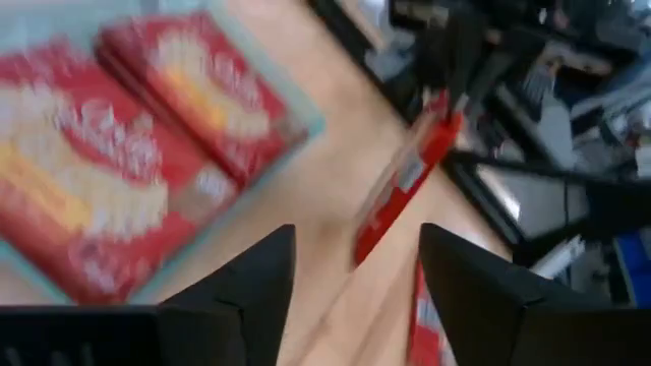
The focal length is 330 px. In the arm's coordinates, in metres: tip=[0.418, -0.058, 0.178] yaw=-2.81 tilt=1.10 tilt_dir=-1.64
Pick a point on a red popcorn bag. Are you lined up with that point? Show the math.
Red popcorn bag: at (114, 189)
Going straight down, the gripper lands at: (219, 314)
Offset right in the image ≈ -0.073 m
Offset up in the image ≈ 0.059 m
Image right, in the arm's axes = (cos(yaw), sin(yaw)) = (cos(-2.81), sin(-2.81)) = (-0.946, -0.326)
Image up, in the arm's axes = (-sin(yaw), cos(yaw)) = (0.326, -0.946)
Move = offset right * image right + offset up * image up = -0.073 * (-0.946, -0.326) + 0.059 * (0.326, -0.946) = (0.088, -0.032) m
Target = tip + move = (0.418, -0.058) + (0.088, -0.032) = (0.506, -0.090) m
Length of the move = sqrt(0.088^2 + (-0.032)^2) = 0.094 m
Lined up (within 0.02 m)? 0.094 >= 0.02, so no
